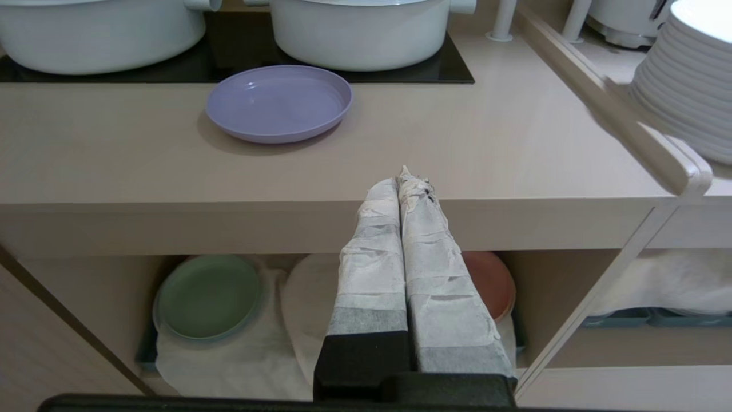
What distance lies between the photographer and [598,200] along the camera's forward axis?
0.399 m

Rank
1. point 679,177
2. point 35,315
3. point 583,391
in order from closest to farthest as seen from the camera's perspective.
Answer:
point 679,177, point 35,315, point 583,391

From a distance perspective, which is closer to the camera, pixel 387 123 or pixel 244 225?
pixel 244 225

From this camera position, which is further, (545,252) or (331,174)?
(545,252)

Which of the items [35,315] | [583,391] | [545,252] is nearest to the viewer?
[35,315]

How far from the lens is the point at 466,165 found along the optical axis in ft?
1.416

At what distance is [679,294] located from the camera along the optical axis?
2.341ft

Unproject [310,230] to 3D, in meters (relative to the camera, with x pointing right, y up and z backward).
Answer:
(-0.065, -0.025, -0.413)

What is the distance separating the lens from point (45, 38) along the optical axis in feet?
1.719

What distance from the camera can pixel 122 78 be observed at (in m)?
0.567

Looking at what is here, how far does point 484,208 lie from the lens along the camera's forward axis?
0.400m

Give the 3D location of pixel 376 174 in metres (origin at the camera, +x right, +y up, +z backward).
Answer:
(0.009, 0.038, -0.415)

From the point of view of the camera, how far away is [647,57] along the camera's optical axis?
19.43 inches

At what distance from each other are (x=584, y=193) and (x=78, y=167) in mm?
567

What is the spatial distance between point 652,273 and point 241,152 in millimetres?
747

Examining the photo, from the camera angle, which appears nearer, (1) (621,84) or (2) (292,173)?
(2) (292,173)

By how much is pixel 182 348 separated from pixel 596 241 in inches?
28.46

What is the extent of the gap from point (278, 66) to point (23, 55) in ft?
1.278

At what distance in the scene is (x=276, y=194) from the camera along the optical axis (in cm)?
38.8

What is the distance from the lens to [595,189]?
1.334 ft

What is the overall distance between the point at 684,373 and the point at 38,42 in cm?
133.2

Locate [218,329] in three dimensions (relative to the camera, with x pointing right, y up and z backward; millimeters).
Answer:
(-297, -240, -721)

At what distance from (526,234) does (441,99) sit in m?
0.234
